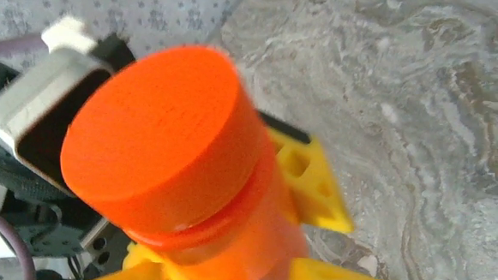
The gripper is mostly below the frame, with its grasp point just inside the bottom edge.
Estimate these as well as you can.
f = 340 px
In this image, how far are the gripper's fingertips from the orange bottle at x=167, y=151 in inches? Reply in plain English.
Answer:
1.9 inches.
